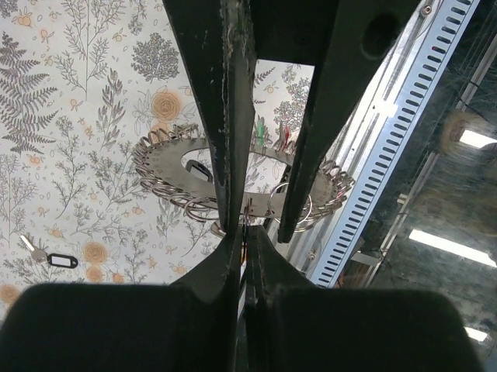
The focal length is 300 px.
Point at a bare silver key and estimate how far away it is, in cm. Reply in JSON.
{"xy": [39, 255], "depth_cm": 47.8}
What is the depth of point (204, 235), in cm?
45.6
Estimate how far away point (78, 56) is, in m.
0.386
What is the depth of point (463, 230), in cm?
43.6
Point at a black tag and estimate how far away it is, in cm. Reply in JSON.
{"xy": [56, 260], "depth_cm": 47.9}
